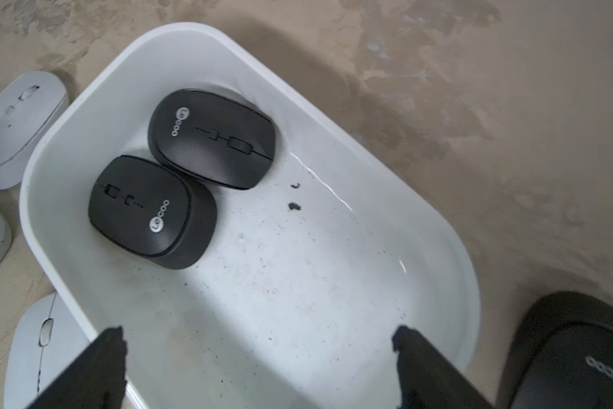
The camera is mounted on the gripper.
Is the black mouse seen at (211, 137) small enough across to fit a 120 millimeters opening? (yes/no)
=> yes
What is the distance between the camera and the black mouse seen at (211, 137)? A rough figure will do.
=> 24 centimeters
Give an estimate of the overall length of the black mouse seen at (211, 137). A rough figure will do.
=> 9 centimeters
